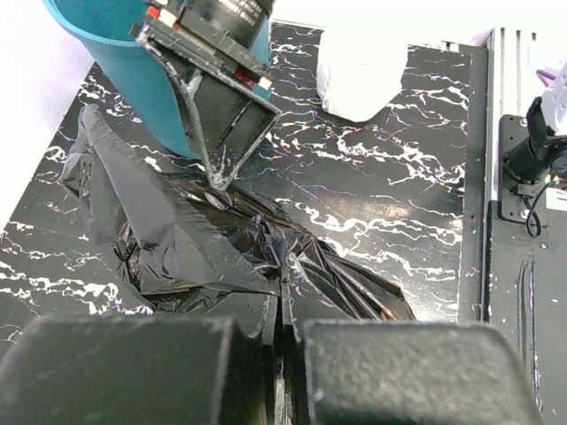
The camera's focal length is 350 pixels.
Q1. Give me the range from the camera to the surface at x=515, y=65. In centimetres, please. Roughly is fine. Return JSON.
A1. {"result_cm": 65}

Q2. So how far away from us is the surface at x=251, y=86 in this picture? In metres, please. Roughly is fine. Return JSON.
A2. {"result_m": 0.26}

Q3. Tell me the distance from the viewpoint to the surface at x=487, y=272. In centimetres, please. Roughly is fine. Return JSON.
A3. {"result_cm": 51}

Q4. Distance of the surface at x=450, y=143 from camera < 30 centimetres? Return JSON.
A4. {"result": false}

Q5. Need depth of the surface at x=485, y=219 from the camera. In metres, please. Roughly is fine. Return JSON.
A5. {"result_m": 0.55}

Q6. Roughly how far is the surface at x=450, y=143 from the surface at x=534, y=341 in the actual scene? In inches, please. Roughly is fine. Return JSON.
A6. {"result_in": 25}

